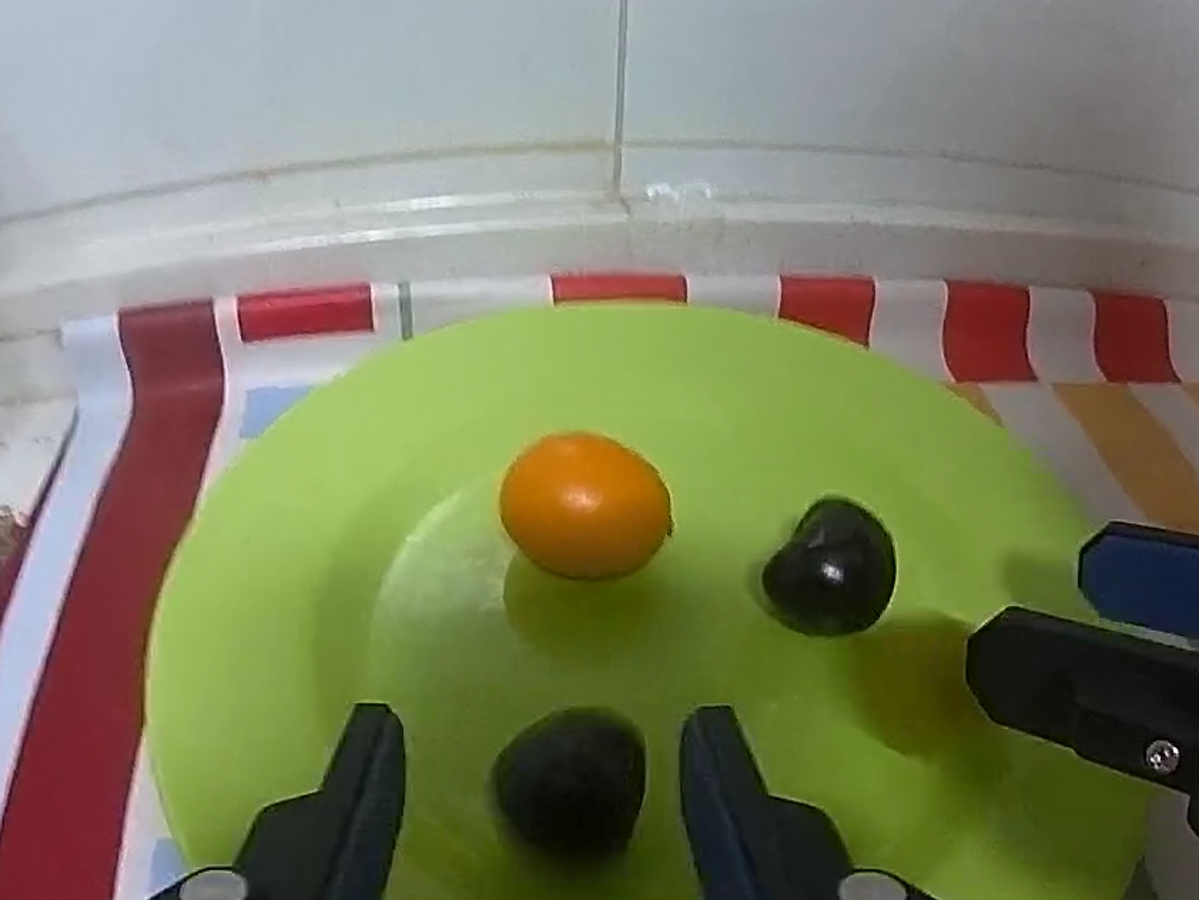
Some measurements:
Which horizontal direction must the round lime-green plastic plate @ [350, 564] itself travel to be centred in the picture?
right
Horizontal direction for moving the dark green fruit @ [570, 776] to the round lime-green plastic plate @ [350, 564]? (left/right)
left
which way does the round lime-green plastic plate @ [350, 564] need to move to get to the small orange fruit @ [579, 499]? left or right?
right
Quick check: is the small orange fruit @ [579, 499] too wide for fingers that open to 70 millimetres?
No
